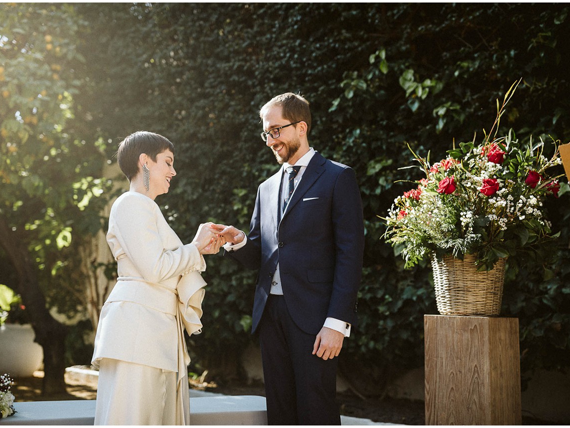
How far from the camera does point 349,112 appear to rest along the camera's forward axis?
4.13m

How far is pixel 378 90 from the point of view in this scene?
13.4ft

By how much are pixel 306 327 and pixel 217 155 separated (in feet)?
9.63

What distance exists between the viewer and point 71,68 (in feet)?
18.5

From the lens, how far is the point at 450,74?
12.5ft

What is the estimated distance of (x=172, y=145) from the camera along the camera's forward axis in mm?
2340

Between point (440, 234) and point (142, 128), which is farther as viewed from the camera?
point (142, 128)

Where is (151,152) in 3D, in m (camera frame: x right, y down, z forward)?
(-0.54, -0.25, 2.24)

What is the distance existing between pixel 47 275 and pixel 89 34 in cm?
335

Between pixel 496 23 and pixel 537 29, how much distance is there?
0.30m

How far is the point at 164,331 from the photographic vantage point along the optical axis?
83.0 inches

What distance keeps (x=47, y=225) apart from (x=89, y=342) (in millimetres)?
1650

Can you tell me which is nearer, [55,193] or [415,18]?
[415,18]

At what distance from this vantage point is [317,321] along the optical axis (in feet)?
7.31

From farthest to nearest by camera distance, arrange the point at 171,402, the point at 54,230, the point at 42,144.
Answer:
the point at 54,230, the point at 42,144, the point at 171,402

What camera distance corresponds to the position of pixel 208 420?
259cm

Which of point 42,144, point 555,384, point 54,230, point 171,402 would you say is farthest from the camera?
point 54,230

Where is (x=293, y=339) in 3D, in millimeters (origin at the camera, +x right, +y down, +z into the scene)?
(36, 503, 2233)

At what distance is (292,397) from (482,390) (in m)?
0.78

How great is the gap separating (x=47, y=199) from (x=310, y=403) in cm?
422

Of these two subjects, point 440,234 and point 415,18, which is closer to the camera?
point 440,234

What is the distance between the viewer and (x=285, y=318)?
228 cm

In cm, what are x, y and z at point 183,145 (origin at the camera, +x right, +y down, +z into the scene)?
(-92, -62, 501)
